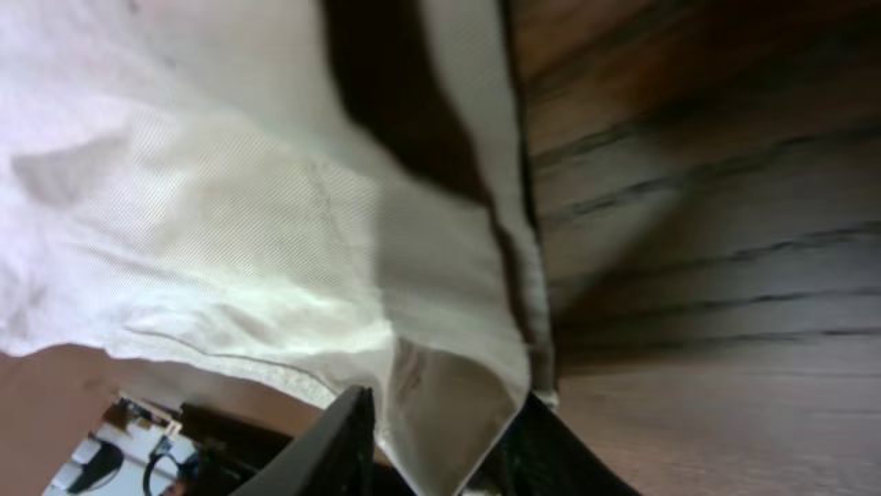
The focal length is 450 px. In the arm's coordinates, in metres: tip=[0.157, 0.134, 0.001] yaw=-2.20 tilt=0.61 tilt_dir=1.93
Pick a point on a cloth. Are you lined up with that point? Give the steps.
Cloth: pixel (267, 232)
Where the gripper would land if lowered straight down: (435, 410)
Offset right in the image: about -0.041 m
Offset up in the image: about 0.026 m
Image right, in the arm's axes = (cos(yaw), sin(yaw)) = (cos(-2.20), sin(-2.20)) = (-0.589, -0.808)
Image up, in the arm's axes = (-sin(yaw), cos(yaw)) = (0.808, -0.589)
Move = offset right * image right + offset up * image up = -0.041 * (-0.589, -0.808) + 0.026 * (0.808, -0.589) = (0.045, 0.018) m
Target = tip + move = (0.157, 0.134) + (0.045, 0.018) = (0.202, 0.152) m
Length of the move = sqrt(0.045^2 + 0.018^2) = 0.048 m
Lined up (within 0.02 m)? 0.048 >= 0.02, so no
